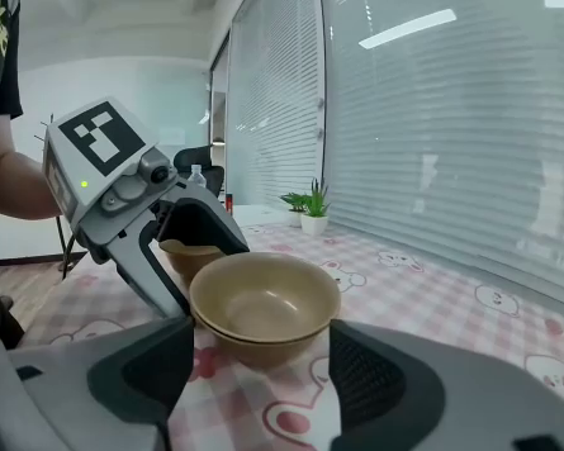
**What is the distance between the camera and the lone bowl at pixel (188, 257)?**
Approx. 20.4 centimetres

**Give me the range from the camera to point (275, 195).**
Approx. 86.6 centimetres

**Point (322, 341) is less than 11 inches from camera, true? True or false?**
True

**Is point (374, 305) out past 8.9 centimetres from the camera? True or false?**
True

